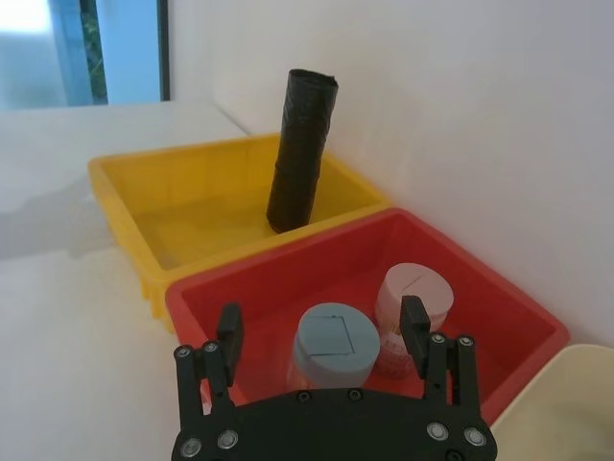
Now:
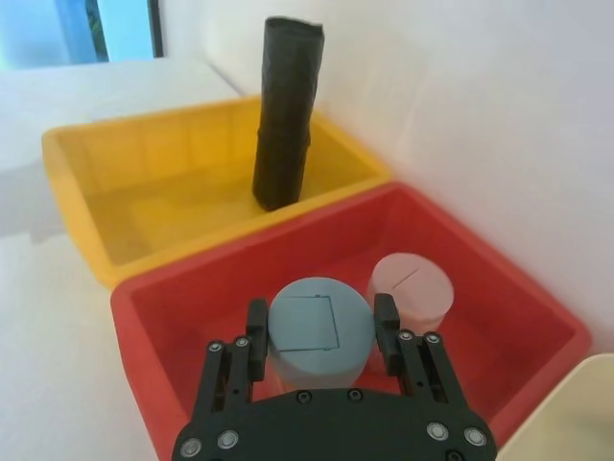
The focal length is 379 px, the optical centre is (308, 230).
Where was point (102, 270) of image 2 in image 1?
[153, 274]
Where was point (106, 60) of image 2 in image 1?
[104, 102]
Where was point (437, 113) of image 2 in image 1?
[430, 150]
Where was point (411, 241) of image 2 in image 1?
[410, 259]
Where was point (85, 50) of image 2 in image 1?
[83, 93]
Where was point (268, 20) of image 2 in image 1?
[291, 71]
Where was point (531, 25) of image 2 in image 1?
[503, 82]
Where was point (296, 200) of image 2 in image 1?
[307, 223]
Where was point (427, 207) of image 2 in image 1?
[424, 229]
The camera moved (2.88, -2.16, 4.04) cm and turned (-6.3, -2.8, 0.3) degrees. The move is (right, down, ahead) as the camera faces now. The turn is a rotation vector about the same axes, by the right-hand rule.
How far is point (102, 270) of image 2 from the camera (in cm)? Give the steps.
Same point in image 1: (153, 274)
Lens distortion: small
Without the rotation = (153, 274) rotated by (6.3, 2.8, -0.3) degrees = (175, 232)
Parallax in x = 175 - 102 = 73 px
Pixels from centre = 175 - 308 = -133 px
Depth = (focal length · move right - pixels from centre · move ahead) / parallax = (379 · 2.88 - (-133) · 4.04) / 73 = (1091.52 - (-537.32)) / 73 = 1628.84 / 73 = 22.3 cm
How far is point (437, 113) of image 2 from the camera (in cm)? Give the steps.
Same point in image 1: (430, 150)
Lens distortion: small
Without the rotation = (430, 150) rotated by (6.3, 2.8, -0.3) degrees = (454, 103)
Parallax in x = 454 - 437 = 17 px
Pixels from centre = 454 - 308 = 146 px
Depth = (focal length · move right - pixels from centre · move ahead) / parallax = (379 · 2.88 - 146 · 4.04) / 17 = (1091.52 - 589.84) / 17 = 501.68 / 17 = 29.5 cm
